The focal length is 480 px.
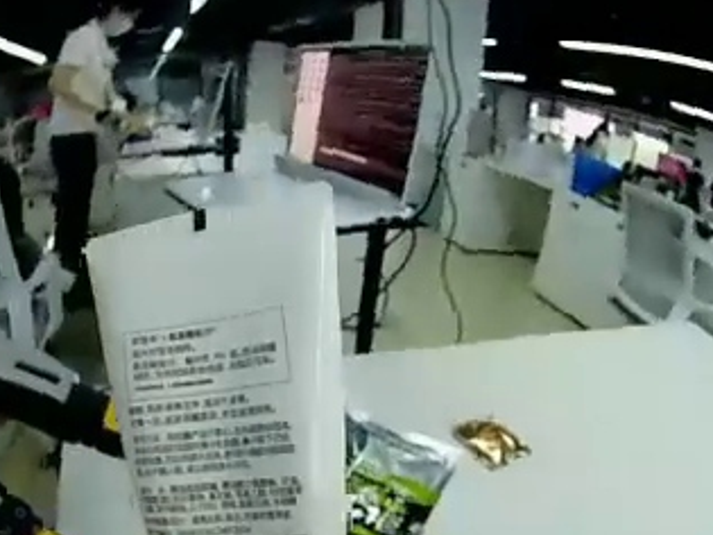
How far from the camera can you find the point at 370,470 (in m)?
0.357

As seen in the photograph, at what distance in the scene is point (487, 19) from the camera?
443.9 centimetres

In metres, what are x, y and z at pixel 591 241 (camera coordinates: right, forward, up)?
(1.311, 2.447, 0.204)

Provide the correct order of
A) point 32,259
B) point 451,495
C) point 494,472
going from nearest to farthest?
point 451,495, point 494,472, point 32,259

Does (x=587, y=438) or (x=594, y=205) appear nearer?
(x=587, y=438)

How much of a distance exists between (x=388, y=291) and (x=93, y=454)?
240.0cm

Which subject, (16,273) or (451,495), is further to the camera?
(16,273)

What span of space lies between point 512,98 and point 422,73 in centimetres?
523.9

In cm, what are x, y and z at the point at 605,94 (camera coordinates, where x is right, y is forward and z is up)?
(309.1, 504.6, 223.3)

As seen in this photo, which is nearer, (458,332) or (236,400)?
(236,400)

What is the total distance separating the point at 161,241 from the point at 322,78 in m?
0.756

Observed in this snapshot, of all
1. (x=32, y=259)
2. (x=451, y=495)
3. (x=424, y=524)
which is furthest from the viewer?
(x=32, y=259)

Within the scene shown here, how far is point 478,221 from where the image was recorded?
3.628 meters

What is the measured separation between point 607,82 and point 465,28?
2.145 meters

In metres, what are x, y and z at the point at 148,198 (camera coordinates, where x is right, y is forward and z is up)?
(-0.685, 1.508, 0.257)

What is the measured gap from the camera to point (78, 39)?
5.467 ft

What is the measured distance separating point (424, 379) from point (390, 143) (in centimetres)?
32.6

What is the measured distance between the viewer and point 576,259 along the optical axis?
101.17 inches

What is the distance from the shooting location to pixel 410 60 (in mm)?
611

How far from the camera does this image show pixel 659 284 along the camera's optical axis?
5.409ft

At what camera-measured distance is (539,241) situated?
374.1 centimetres

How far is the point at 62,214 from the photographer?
76.09 inches

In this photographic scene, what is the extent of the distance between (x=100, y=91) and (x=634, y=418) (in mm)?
2112
